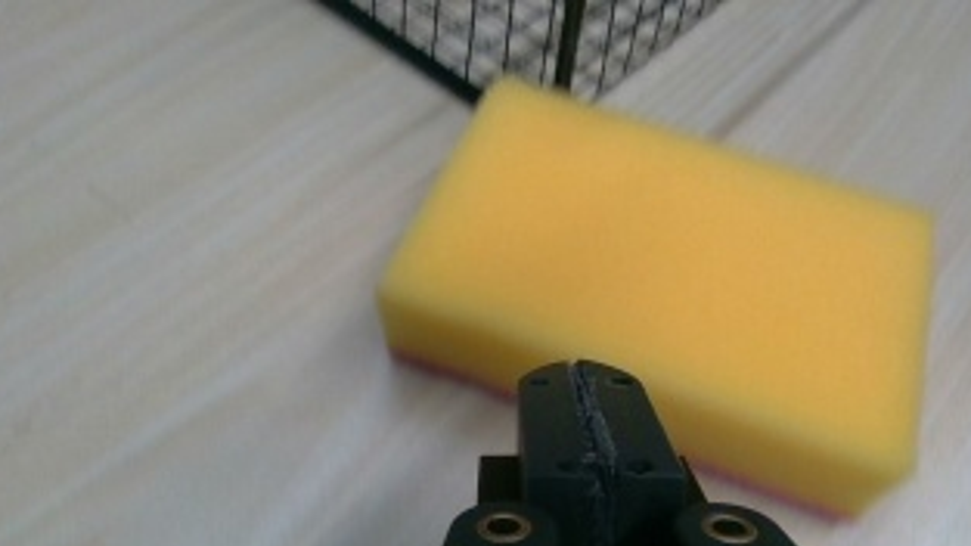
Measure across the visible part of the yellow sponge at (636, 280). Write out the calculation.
True span ≈ 10.7 cm
Edges: (422, 209), (919, 375)
Apparent span = √((919 - 422)² + (375 - 209)²) = 524 px
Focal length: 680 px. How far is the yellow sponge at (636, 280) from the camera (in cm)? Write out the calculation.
Distance from the camera = focal length · true span / apparent span = 680 · 10.7 / 524 = 13.9 cm
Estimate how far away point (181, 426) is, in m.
0.15
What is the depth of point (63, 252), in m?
0.17
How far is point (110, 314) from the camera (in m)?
0.16
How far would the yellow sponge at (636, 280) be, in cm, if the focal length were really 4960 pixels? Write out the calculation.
Distance from the camera = focal length · true span / apparent span = 4960 · 10.7 / 524 = 101.3 cm
